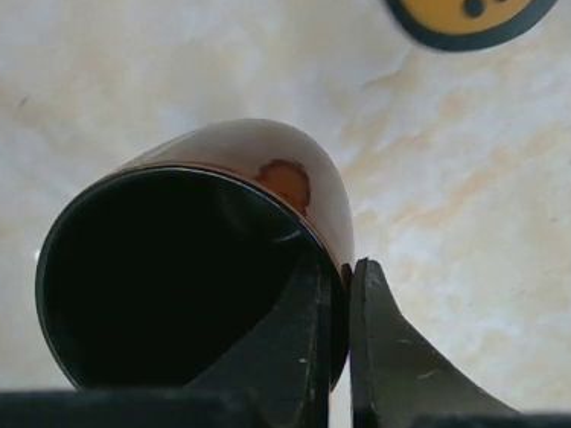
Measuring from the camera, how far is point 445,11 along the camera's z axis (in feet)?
0.863

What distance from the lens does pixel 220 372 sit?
0.085 metres

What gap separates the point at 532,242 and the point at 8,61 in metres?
0.238

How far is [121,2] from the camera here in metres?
0.276

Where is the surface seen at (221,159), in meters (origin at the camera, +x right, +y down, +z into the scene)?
(-0.013, -0.011, 0.138)

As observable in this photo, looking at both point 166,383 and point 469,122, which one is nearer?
point 166,383

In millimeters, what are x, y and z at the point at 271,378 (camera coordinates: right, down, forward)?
(-2, 20, 82)

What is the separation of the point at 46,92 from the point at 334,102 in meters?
0.123

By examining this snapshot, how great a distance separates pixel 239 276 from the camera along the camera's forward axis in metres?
0.194

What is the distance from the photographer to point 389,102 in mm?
274

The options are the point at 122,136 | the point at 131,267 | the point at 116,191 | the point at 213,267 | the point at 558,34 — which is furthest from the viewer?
the point at 122,136

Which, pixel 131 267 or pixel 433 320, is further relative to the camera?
pixel 433 320

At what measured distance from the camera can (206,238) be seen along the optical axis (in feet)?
0.642

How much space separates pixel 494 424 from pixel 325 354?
5.9 cm

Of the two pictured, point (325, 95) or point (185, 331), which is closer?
point (185, 331)

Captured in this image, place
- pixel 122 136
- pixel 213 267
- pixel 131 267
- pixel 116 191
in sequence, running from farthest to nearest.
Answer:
1. pixel 122 136
2. pixel 213 267
3. pixel 131 267
4. pixel 116 191

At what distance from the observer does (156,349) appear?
161 mm

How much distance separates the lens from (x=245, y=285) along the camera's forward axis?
19.3cm

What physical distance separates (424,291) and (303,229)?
0.176 m

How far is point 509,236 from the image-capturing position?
0.281 meters

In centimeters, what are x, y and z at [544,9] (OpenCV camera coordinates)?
(10.6, -8.4, 25.9)

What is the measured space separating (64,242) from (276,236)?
83 millimetres

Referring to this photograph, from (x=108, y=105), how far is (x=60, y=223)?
164 millimetres
